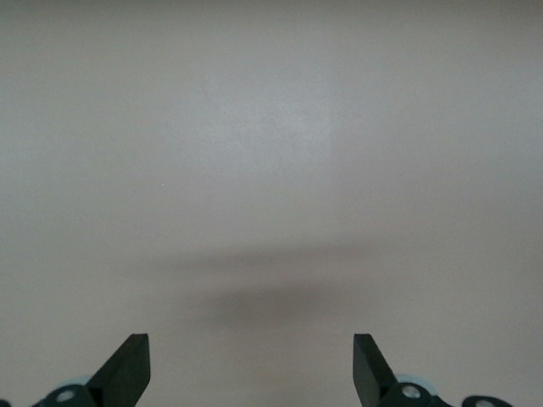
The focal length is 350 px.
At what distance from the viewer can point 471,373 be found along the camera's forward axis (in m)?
0.582

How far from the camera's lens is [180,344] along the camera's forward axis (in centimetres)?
57.5

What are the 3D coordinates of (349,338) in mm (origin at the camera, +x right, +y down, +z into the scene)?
(131, 228, 576)

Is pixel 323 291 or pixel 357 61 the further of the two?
pixel 323 291

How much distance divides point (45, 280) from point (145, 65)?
382 millimetres

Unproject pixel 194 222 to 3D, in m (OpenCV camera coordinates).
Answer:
(-0.124, 0.031, 0.557)

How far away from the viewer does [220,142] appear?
1.792 feet

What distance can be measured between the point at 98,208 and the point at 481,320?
0.660m

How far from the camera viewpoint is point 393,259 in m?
0.564

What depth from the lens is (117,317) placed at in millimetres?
569

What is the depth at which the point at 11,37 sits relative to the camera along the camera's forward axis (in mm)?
527

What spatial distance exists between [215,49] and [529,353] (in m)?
0.721

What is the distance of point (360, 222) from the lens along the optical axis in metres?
0.558

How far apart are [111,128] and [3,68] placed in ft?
0.602

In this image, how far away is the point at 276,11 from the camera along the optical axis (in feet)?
1.727

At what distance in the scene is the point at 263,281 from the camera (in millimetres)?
568

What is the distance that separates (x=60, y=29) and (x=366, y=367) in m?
0.627

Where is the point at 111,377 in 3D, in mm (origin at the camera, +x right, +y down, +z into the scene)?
(-54, 59, 116)

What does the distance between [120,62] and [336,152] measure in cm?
36.1
